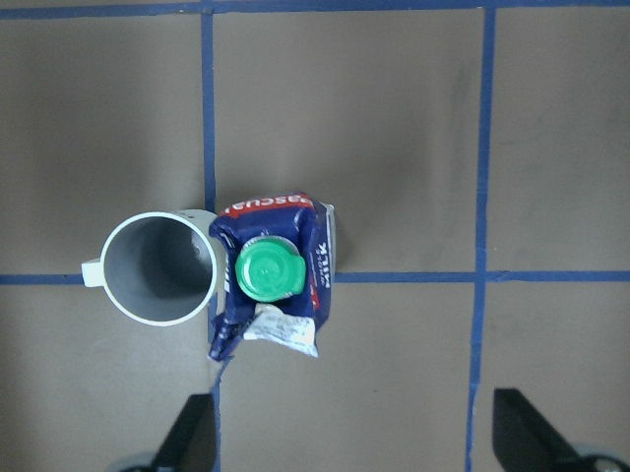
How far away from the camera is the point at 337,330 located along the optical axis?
1.388 ft

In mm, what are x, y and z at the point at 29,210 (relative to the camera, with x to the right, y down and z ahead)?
(-263, -23, 417)

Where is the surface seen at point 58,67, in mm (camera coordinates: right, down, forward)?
(-227, -149, 401)

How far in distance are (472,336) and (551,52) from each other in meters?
0.258

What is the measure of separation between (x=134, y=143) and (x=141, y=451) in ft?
0.966

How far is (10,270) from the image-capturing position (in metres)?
0.424

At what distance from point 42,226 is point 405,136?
33.8cm

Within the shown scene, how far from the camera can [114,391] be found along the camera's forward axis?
436mm

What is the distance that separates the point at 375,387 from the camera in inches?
16.87

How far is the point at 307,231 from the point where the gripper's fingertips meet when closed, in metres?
0.092

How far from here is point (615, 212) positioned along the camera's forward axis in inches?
15.90

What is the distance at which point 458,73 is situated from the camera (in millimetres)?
393

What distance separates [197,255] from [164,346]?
3.68 inches

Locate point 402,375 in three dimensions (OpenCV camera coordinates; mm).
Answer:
(79, 130, 426)

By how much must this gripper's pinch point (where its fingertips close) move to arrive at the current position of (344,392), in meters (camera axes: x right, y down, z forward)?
(0.014, 0.090, 0.270)

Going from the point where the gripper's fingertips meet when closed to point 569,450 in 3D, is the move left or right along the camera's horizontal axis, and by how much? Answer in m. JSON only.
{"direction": "right", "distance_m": 0.050}

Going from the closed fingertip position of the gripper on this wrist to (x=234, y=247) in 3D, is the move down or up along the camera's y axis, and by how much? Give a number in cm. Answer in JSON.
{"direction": "up", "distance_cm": 5.2}

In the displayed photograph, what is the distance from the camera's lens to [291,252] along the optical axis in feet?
0.728

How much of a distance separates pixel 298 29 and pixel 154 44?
0.126 meters

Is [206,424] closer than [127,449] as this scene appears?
Yes

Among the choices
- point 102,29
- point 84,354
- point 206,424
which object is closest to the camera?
point 206,424

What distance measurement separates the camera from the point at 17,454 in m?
0.446

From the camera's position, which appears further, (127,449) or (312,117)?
(127,449)

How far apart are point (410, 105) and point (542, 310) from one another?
0.220 meters

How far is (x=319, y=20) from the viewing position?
1.283ft

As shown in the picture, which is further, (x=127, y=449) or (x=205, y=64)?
(x=127, y=449)

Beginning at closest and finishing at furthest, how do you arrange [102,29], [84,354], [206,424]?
[206,424] → [102,29] → [84,354]
